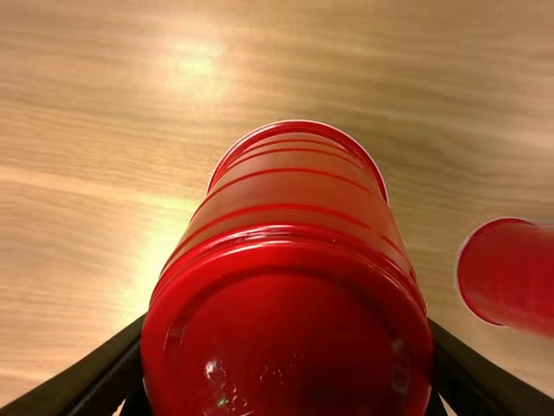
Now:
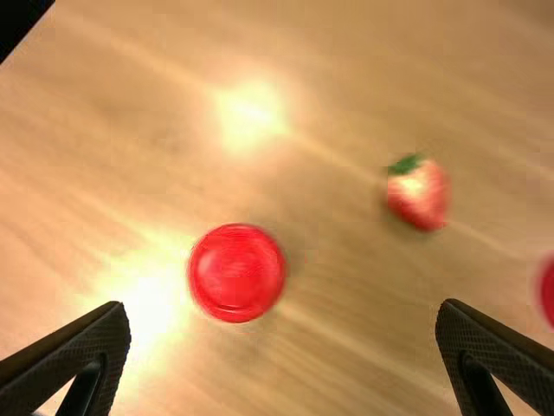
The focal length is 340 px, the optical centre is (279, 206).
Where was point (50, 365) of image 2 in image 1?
on the gripper
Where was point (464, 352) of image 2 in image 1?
on the gripper
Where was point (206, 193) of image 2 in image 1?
[35, 299]
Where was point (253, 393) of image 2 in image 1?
out of view
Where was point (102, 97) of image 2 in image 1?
out of view
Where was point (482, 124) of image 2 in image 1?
[361, 82]
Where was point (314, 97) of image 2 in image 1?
[122, 129]
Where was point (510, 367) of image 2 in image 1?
on the gripper
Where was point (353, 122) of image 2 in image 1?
[183, 145]
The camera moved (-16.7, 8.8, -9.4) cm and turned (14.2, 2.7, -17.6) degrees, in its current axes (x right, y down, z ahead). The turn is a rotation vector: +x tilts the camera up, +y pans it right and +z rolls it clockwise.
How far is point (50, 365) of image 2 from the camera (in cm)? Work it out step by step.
In image 1: it moves with the camera, so can't triangulate
Depth ~ 6.1 cm
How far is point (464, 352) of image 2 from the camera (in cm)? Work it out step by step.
In image 1: it moves with the camera, so can't triangulate
Depth ~ 7.2 cm
